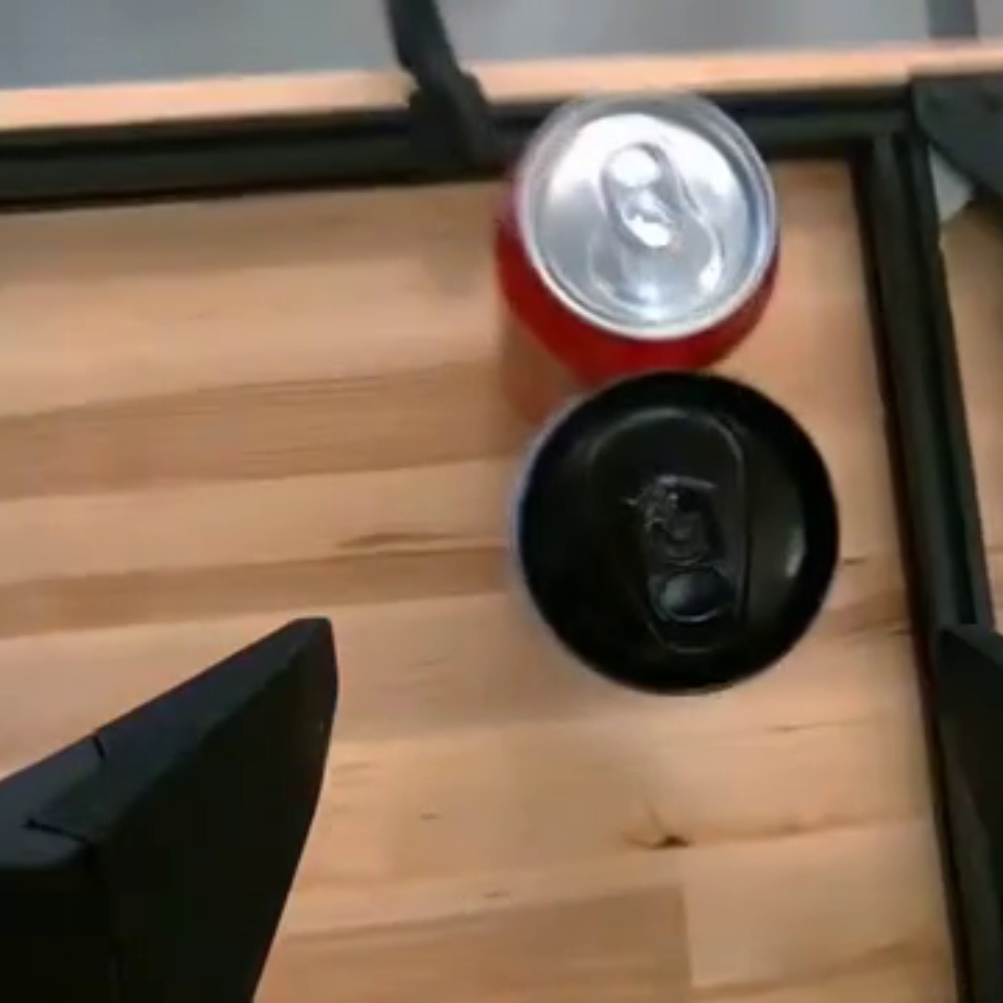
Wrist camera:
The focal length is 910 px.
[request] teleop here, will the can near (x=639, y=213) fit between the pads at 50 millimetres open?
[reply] No
